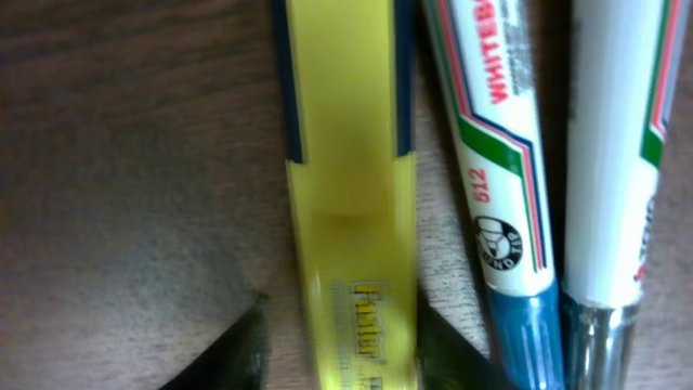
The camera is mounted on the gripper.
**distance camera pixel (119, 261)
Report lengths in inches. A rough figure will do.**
4 inches or so.

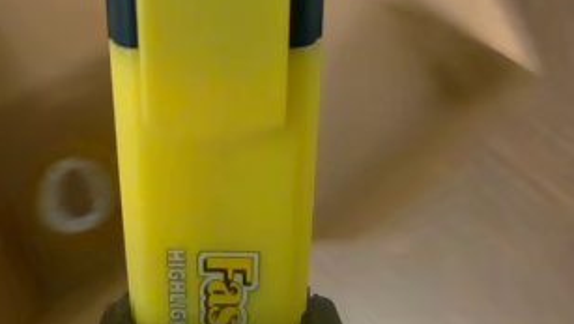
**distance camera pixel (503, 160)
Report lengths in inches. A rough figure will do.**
13 inches or so.

